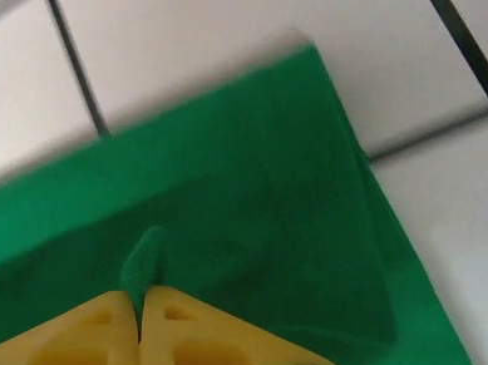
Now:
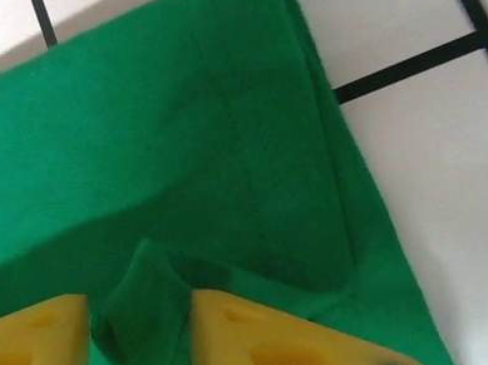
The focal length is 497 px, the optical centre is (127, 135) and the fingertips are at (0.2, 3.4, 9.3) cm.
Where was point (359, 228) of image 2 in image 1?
[394, 273]
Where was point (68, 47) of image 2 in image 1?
[121, 138]
